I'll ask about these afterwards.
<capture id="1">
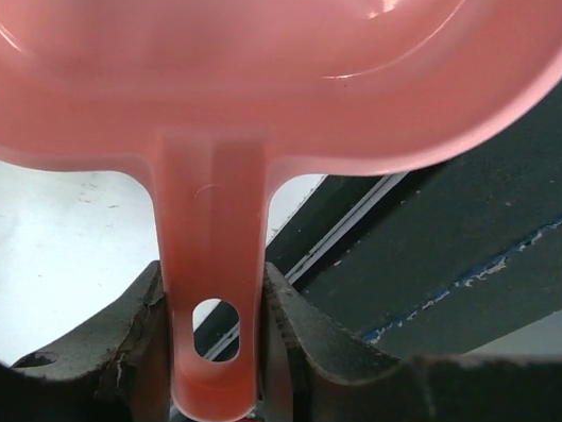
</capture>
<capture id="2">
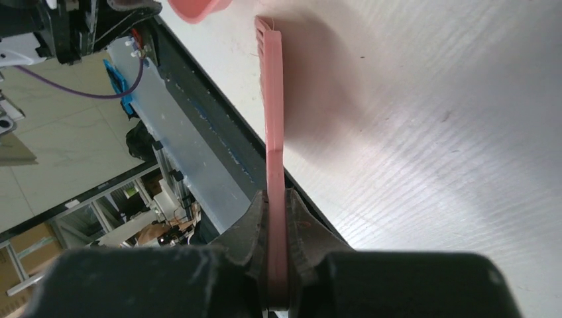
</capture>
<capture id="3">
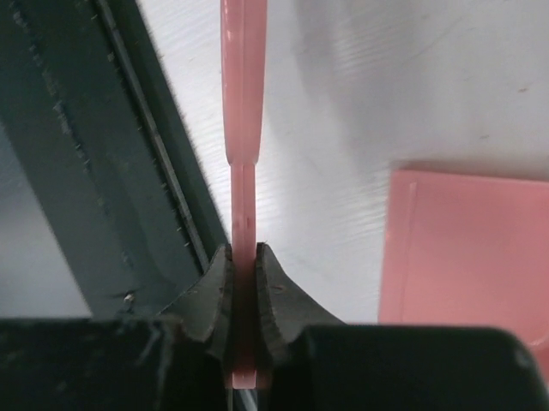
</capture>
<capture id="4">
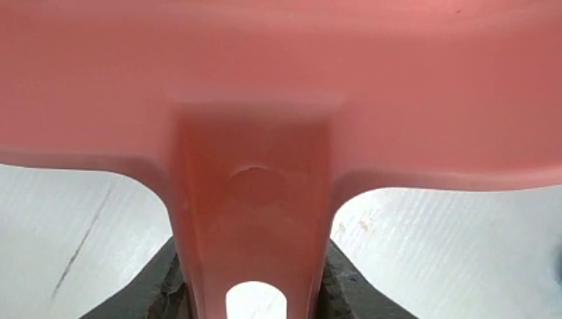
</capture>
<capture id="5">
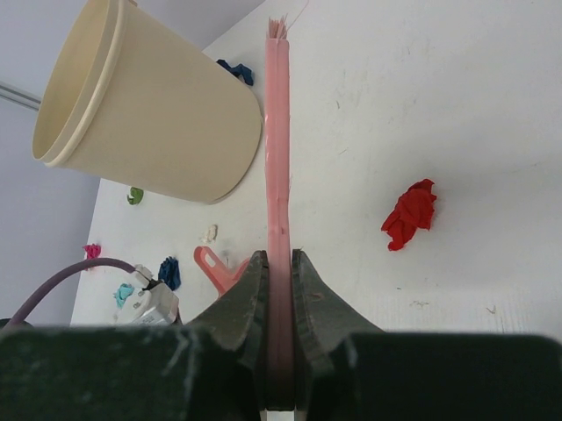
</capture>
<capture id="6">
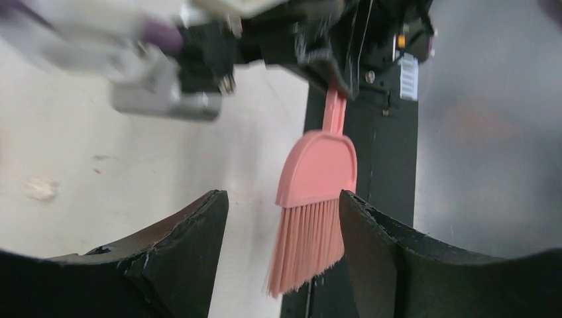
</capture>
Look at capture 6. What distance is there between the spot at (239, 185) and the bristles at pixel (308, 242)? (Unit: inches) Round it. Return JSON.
{"result_in": 6}
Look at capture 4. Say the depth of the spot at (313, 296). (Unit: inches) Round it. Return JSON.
{"result_in": 4}
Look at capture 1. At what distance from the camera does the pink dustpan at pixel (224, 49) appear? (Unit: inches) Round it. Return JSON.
{"result_in": 5}
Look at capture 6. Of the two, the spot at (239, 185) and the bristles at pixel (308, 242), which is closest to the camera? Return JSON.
{"result": "bristles at pixel (308, 242)"}
